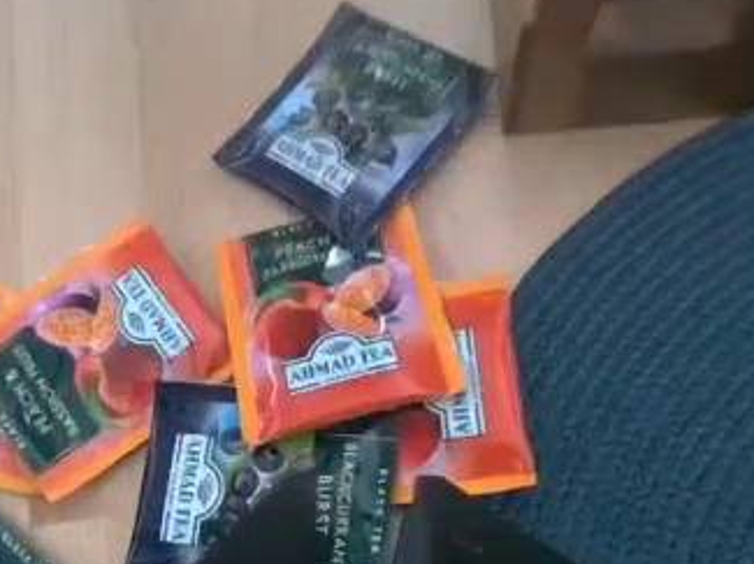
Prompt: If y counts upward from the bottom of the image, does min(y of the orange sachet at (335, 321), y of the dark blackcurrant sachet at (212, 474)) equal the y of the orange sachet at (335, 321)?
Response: no

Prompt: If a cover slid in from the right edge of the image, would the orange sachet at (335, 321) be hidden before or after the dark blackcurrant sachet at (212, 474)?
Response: before

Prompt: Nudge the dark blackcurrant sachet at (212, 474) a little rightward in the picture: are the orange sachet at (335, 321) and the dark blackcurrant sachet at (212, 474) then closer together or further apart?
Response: closer together

